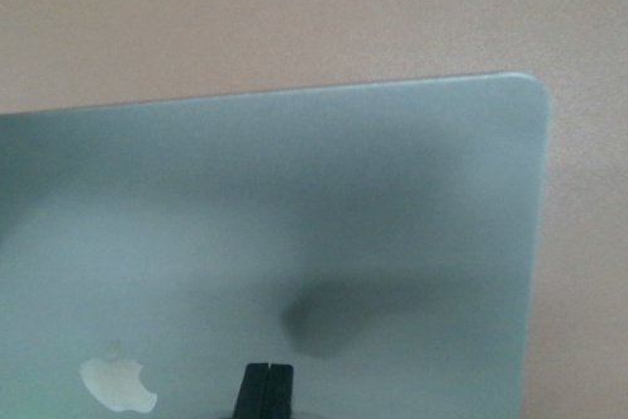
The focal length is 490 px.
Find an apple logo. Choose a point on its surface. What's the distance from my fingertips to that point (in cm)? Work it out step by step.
Where the fingertips would meet: pixel (272, 396), depth ≈ 16.4 cm
Apple logo: pixel (114, 384), depth ≈ 24.4 cm
Ahead = object depth − fingertip depth = 24.4 − 16.4 = 8.0 cm
Right of the fingertips ≈ -8.4 cm
Down from the fingertips ≈ 2.3 cm
Straight-line distance = √(ahead² + right² + down²) = √(8.0² + (-8.4)² + 2.3²) = 11.8 cm
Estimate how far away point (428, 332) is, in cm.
21.8
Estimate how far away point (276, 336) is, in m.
0.23
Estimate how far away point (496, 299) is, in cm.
21.7
